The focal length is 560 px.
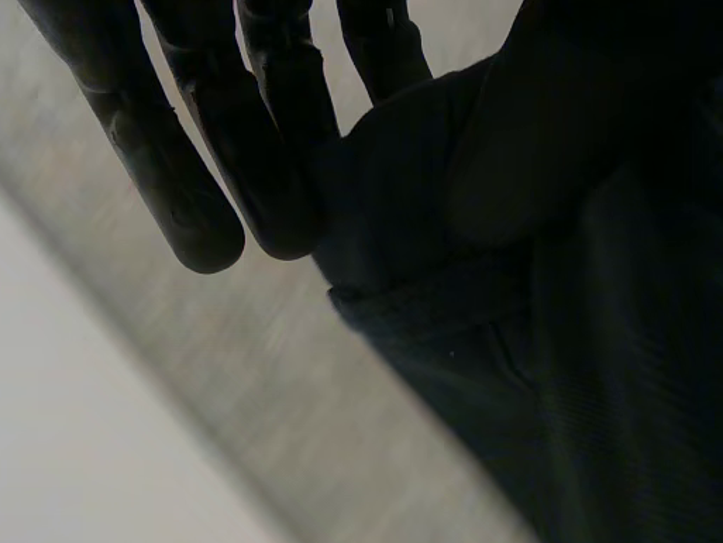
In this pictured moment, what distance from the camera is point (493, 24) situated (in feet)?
1.828

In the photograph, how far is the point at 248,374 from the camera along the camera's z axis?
56.6 cm

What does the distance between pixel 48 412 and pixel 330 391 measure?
0.268 m

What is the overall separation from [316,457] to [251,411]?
0.265 ft

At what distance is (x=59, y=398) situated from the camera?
0.526 meters

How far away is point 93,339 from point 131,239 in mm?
109

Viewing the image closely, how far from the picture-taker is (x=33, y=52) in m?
0.590

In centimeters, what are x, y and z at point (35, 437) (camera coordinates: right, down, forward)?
(-30.1, 15.4, 50.7)

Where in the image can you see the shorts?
[636,412]

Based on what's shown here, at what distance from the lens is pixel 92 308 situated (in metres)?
0.573

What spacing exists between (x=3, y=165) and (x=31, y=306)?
16.5cm

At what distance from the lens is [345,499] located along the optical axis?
55.9cm

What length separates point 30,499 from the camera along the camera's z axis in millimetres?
491

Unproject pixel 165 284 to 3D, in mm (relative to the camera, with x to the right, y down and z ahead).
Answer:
(-204, 13, 573)

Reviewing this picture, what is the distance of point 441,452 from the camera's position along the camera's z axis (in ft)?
1.819
